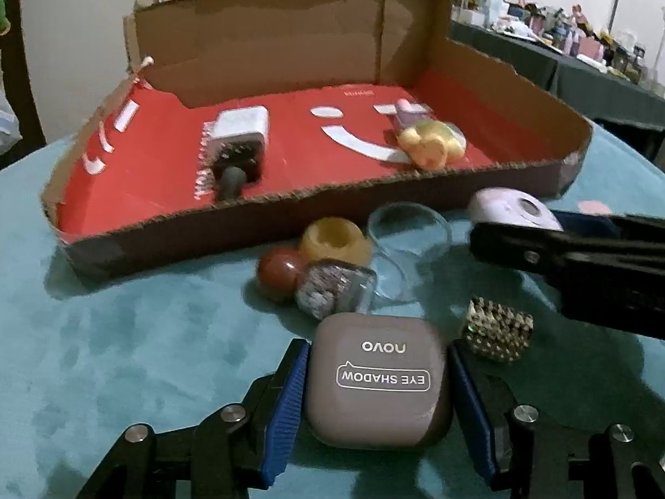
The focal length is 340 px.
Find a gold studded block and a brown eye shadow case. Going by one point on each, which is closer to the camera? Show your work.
Gold studded block: at (499, 331), depth ≈ 13.2 cm
Brown eye shadow case: at (380, 382), depth ≈ 10.1 cm
Compare the depths: 10.1 < 13.2
Closer: brown eye shadow case
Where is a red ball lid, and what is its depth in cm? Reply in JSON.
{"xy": [280, 274], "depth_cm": 14.6}
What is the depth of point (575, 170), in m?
0.223
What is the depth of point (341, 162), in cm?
24.4
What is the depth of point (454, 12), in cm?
119.0
